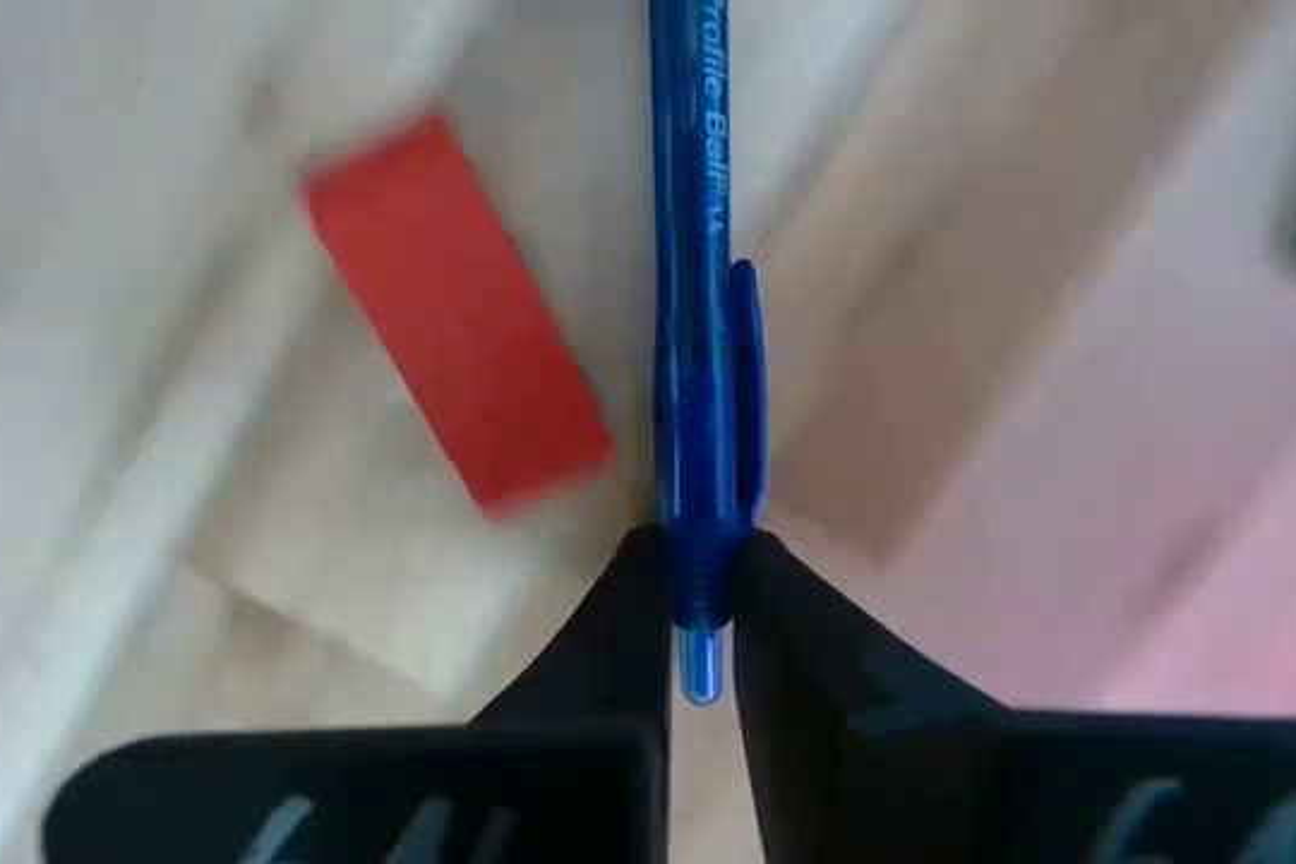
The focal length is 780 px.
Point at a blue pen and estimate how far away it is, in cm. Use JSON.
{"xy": [709, 351], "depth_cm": 9.5}
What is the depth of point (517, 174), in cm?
9.8
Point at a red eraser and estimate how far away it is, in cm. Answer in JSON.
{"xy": [406, 219], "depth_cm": 9.6}
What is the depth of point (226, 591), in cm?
10.6
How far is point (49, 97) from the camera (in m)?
0.09
